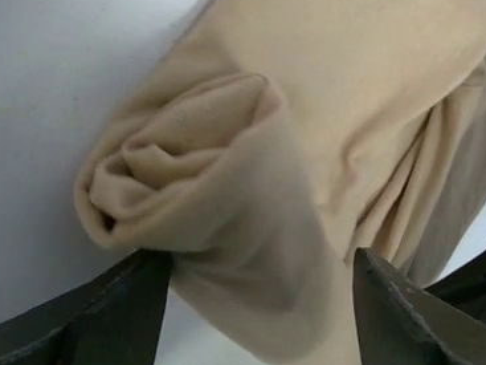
You're trying to reach the large tan t-shirt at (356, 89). Move left or right?
Options: right | left
Answer: right
What's the approach-axis offset to the large tan t-shirt from the fingertips?
Options: 0.069 metres | 0.589 metres | 0.141 metres | 0.289 metres
Answer: 0.069 metres
